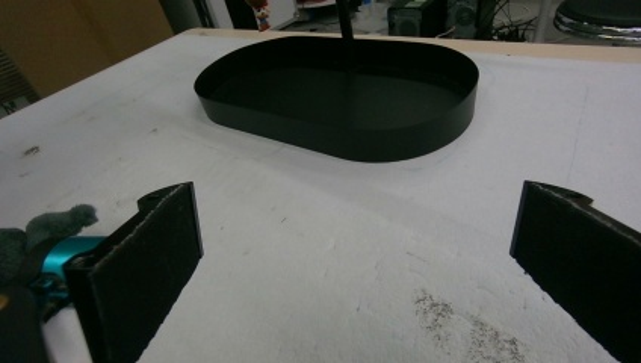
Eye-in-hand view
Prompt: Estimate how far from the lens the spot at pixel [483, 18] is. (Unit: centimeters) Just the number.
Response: 151.6

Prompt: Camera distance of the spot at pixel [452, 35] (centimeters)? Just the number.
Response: 154.0

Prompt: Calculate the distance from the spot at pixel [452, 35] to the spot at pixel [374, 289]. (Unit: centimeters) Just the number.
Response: 166.5

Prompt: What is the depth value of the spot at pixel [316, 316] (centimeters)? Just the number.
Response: 17.0

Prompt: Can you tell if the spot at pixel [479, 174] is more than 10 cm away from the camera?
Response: Yes.

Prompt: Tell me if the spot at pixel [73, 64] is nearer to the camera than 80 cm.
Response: No.

